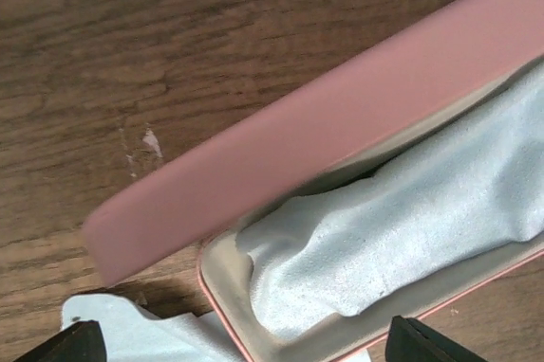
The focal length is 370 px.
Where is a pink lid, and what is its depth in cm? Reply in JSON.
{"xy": [483, 36], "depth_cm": 6.1}
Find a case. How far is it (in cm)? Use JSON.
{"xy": [350, 119], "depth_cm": 6.4}
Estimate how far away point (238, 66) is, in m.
0.135
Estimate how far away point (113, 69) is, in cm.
13.3
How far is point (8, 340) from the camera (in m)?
0.153
